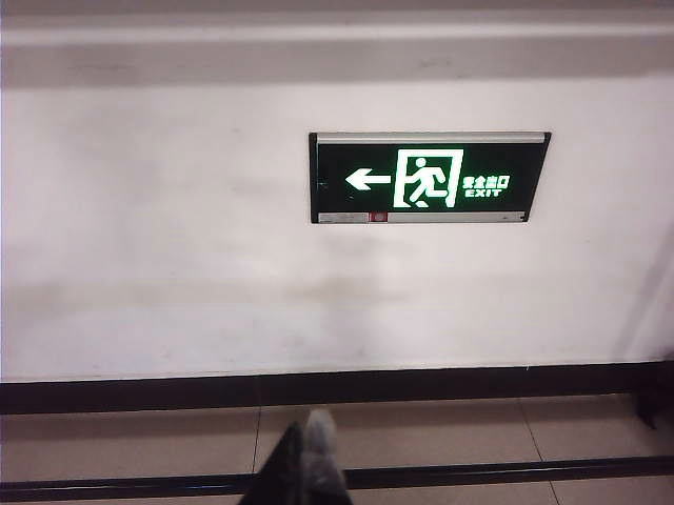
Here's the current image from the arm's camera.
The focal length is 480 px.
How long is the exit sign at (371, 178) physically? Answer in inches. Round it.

15 inches

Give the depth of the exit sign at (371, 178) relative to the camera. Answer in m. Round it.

0.79 metres

